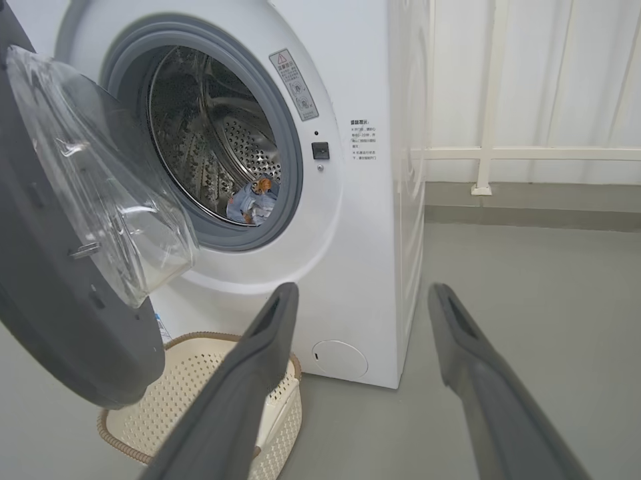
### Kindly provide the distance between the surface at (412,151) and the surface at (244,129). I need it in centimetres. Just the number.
42.8

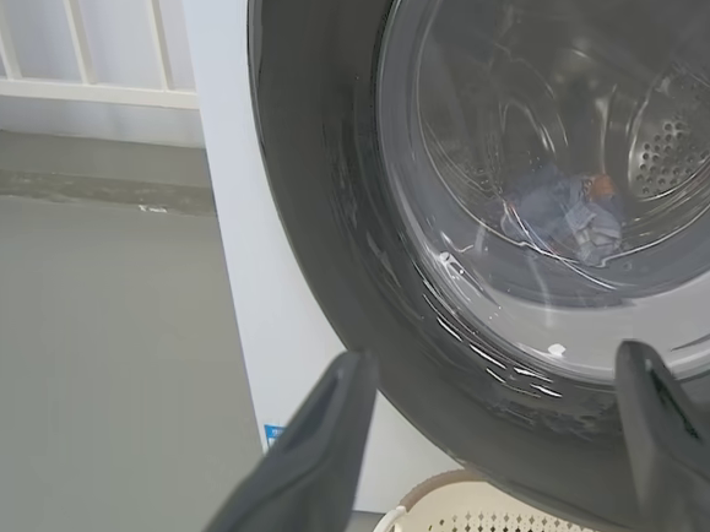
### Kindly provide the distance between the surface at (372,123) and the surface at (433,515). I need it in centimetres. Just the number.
35.7

